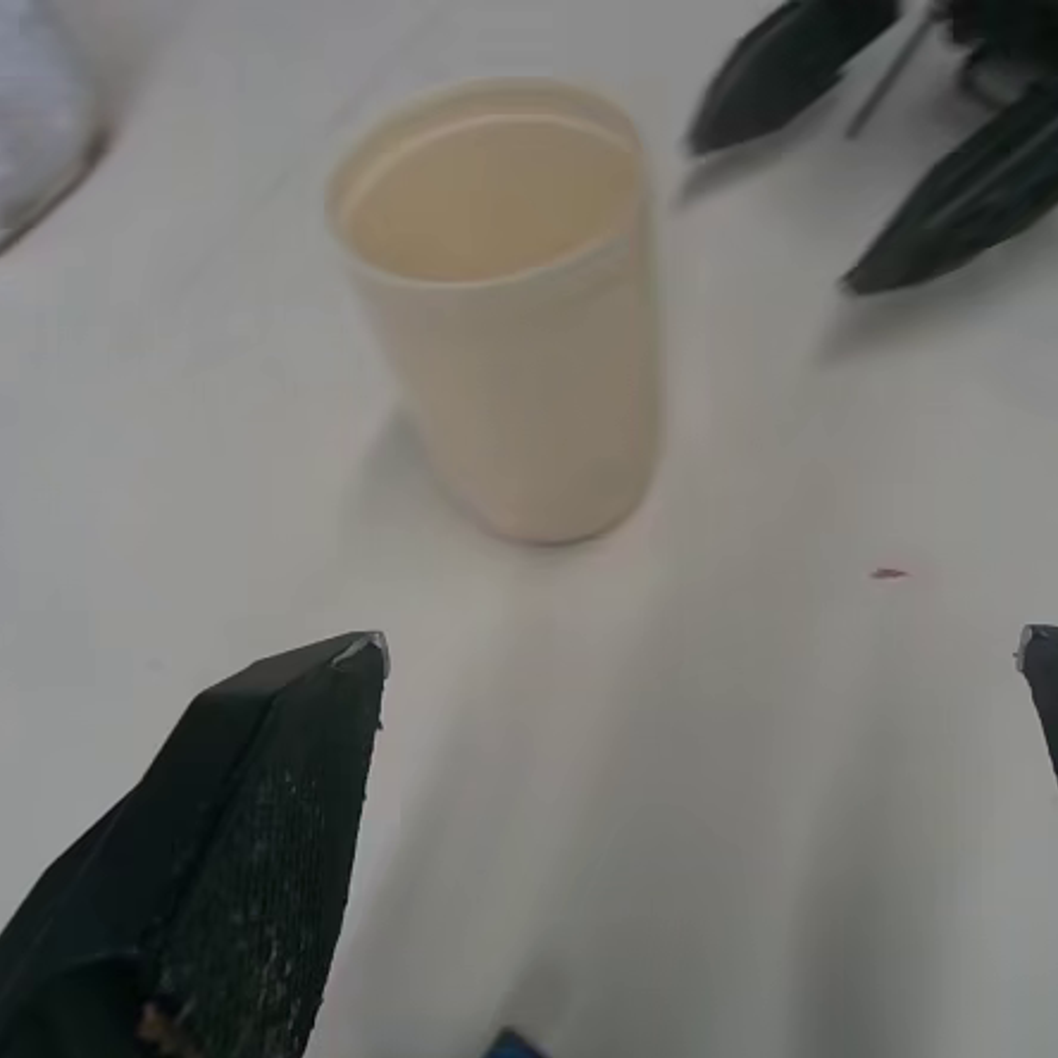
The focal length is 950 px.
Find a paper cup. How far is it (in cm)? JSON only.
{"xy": [506, 299], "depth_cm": 16.4}
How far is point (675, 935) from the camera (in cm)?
17.2
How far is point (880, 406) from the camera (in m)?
0.23
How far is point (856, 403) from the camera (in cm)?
23.0
